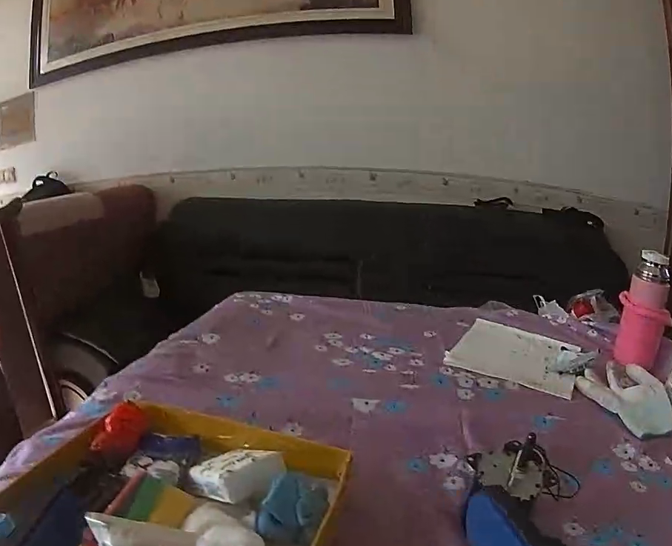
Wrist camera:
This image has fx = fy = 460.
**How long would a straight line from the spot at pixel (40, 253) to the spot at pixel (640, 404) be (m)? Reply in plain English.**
My estimate is 1.55m.

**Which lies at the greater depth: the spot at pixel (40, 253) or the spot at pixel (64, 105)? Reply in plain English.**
The spot at pixel (64, 105).

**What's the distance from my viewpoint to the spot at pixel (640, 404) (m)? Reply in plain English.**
Somewhere near 0.46m.

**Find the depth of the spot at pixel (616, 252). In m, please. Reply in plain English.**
1.72m.

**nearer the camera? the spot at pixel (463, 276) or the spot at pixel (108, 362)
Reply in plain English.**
Going with the spot at pixel (108, 362).

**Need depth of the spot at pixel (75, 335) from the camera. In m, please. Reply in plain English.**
About 1.28m.

